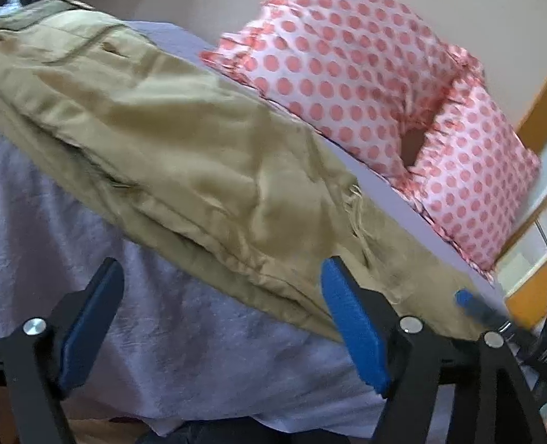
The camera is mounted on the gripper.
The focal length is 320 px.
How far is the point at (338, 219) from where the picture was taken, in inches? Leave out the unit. 11.6
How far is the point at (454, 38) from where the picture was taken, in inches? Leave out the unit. 24.3
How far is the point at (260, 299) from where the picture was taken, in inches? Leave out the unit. 6.4
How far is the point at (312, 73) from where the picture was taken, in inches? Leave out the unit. 19.9
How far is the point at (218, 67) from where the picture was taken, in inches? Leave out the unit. 18.0
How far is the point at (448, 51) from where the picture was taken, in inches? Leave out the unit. 24.3
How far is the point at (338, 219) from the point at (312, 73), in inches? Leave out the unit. 12.9
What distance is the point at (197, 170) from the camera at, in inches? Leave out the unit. 6.9
